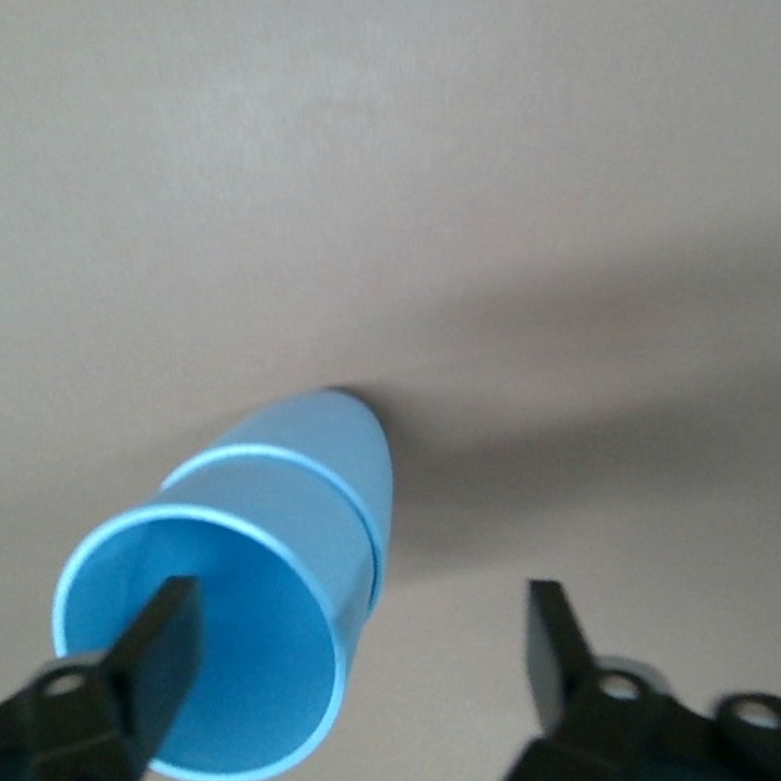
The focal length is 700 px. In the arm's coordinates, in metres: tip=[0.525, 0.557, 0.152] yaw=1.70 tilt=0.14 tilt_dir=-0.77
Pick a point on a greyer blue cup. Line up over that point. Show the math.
Greyer blue cup: pixel (276, 513)
Spot straight below the gripper: (426, 416)
Error right in the picture: about -0.025 m
Error up in the picture: about 0.018 m (measured parallel to the ground, though from here the point appears below the landing spot)
Picture right, in the arm's axes = (cos(yaw), sin(yaw)) = (cos(1.70), sin(1.70)) = (-0.129, 0.992)
Picture up, in the arm's axes = (-sin(yaw), cos(yaw)) = (-0.992, -0.129)
Move = error right * picture right + error up * picture up = -0.025 * (-0.129, 0.992) + 0.018 * (-0.992, -0.129) = (-0.015, -0.027) m
Target = tip + move = (0.525, 0.557) + (-0.015, -0.027) = (0.510, 0.530) m
Distance to move = sqrt((-0.015)^2 + (-0.027)^2) = 0.031 m
Lined up before moving (within 0.02 m)? 0.031 >= 0.02, so no
